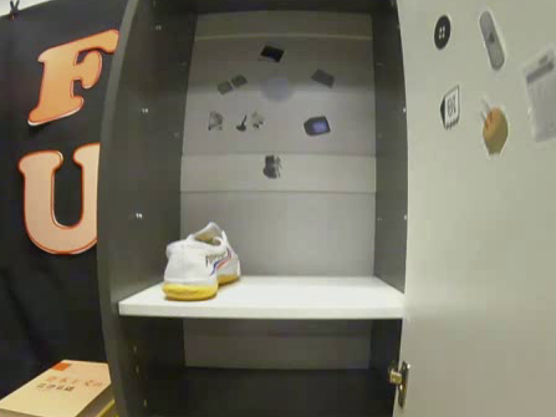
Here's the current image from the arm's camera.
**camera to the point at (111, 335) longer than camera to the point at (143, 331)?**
No.

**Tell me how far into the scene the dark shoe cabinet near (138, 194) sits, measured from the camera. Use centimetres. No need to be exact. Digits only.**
34

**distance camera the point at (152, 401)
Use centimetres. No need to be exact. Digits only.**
33

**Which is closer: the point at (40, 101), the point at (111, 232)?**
point at (111, 232)

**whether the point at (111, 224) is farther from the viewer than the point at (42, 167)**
No.

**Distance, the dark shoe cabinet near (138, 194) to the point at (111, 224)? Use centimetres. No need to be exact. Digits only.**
6

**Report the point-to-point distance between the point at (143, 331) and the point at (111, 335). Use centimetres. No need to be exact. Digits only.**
6

